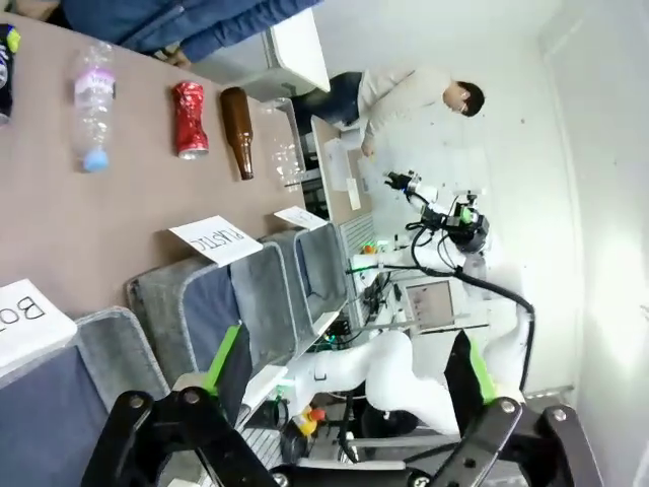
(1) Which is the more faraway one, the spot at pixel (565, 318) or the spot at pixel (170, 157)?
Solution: spot at pixel (565, 318)
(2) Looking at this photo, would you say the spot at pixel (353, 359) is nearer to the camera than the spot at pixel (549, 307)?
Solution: yes
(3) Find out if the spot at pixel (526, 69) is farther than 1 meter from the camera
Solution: yes
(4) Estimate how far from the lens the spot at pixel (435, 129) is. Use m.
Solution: 2.70
